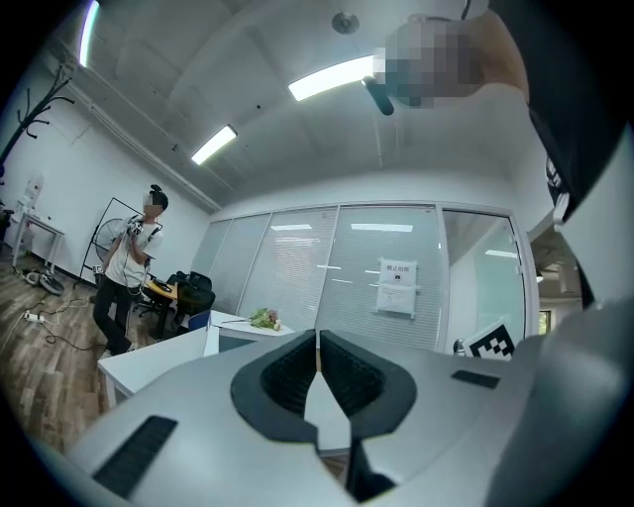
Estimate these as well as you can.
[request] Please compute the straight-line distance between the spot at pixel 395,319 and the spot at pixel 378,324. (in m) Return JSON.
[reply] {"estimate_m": 0.16}
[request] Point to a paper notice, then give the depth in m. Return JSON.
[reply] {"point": [395, 290], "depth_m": 1.25}
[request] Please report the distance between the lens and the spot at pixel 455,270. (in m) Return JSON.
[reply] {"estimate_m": 1.11}
